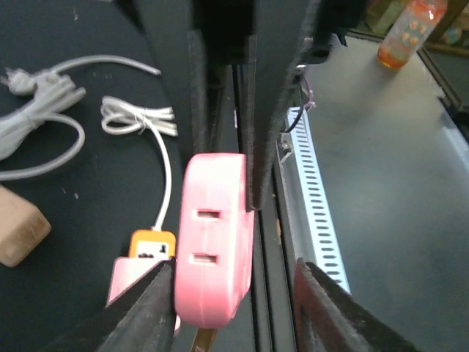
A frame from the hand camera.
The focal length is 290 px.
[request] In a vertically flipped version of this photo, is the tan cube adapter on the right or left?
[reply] left
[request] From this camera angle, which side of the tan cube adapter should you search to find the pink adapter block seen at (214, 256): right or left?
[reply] right
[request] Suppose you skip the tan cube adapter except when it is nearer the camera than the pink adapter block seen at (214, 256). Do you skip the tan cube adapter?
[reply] yes
